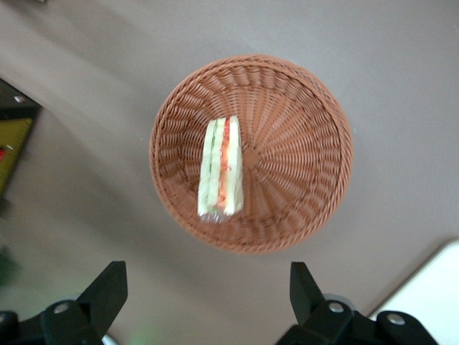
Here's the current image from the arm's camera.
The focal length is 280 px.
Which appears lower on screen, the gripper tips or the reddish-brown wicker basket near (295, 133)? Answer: The gripper tips
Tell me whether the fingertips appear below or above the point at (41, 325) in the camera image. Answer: Above
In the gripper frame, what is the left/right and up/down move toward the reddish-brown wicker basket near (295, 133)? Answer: Right: 4.4 inches, then up: 2.9 inches
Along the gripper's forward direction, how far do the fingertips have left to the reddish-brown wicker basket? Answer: About 10.9 inches
